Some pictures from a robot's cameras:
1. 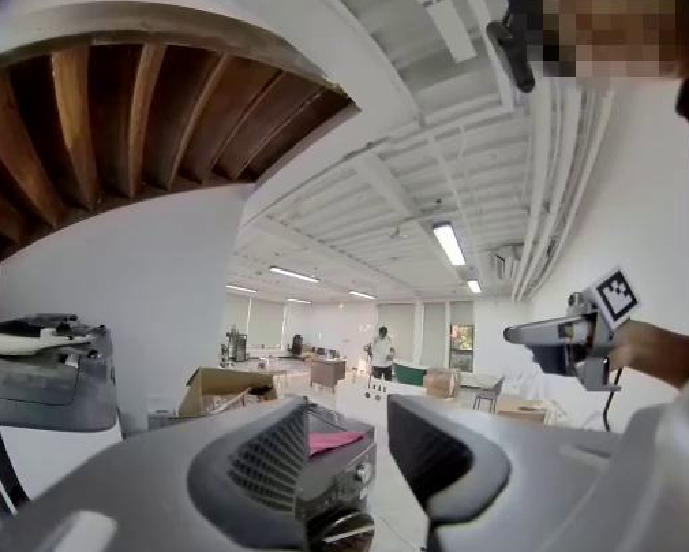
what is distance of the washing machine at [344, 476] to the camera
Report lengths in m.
Along the camera's viewing axis, the washing machine at [344, 476] is 0.4 m out.
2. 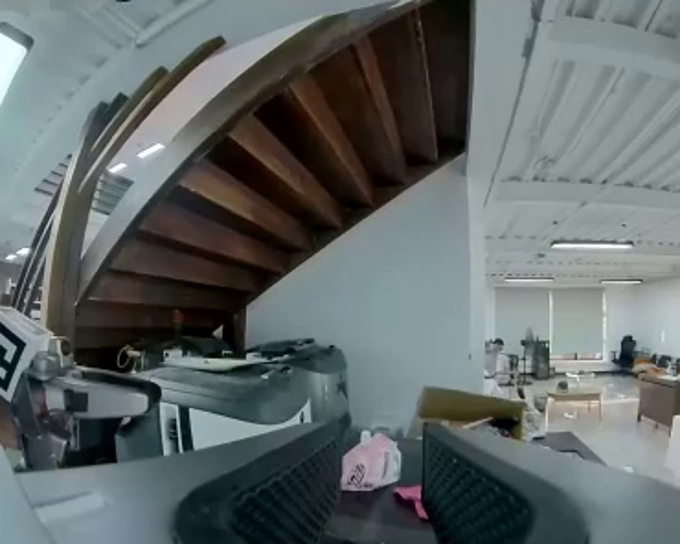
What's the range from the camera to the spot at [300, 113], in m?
As far as I can tell, the spot at [300, 113] is 1.1 m from the camera.
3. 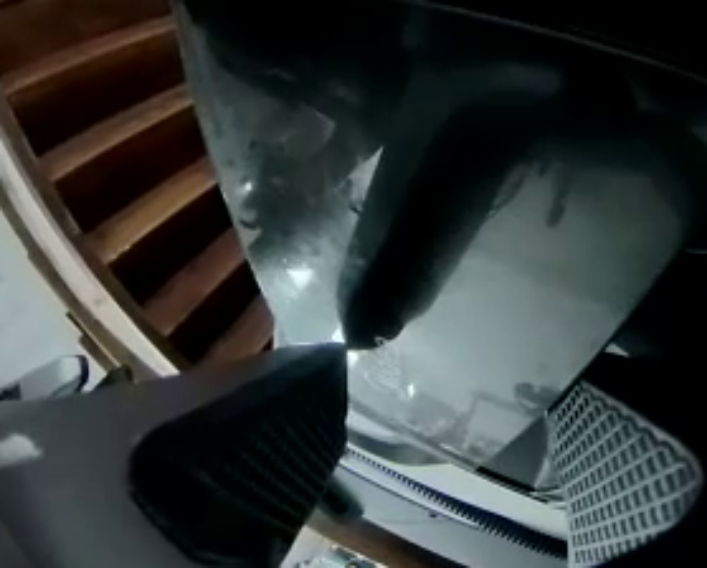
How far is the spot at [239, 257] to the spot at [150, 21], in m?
In the real scene, the spot at [239, 257] and the spot at [150, 21] are separated by 0.9 m, point to point.
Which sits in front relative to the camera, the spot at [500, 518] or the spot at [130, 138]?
The nearer to the camera, of the spot at [500, 518] and the spot at [130, 138], is the spot at [500, 518].
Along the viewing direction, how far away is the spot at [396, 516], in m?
From the lens, the spot at [396, 516] is about 0.7 m away.
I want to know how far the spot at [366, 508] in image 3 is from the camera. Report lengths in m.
Measured from the camera, the spot at [366, 508] in image 3 is 0.7 m away.
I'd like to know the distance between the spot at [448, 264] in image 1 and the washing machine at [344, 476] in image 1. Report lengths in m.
The segment joining the spot at [448, 264] in image 1 and the washing machine at [344, 476] in image 1 has a length of 3.4 m.
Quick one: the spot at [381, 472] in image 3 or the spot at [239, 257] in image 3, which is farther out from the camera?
Between the spot at [381, 472] in image 3 and the spot at [239, 257] in image 3, the one that lies farther from the camera is the spot at [239, 257] in image 3.
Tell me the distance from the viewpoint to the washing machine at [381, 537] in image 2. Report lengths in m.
Measured from the camera, the washing machine at [381, 537] in image 2 is 0.4 m away.
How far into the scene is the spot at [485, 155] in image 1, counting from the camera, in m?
The photo places the spot at [485, 155] in image 1 at a depth of 1.3 m.
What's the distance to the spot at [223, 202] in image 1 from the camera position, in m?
Seen from the camera, the spot at [223, 202] in image 1 lies at a depth of 1.6 m.
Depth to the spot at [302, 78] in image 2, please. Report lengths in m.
The scene depth at the spot at [302, 78] in image 2 is 1.0 m.
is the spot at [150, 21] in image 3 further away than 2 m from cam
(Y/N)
N
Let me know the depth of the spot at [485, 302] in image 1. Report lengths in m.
The z-distance from the camera to the spot at [485, 302] in image 1 is 4.8 m.
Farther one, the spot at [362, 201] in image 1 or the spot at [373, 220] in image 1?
Between the spot at [373, 220] in image 1 and the spot at [362, 201] in image 1, the one that lies farther from the camera is the spot at [373, 220] in image 1.
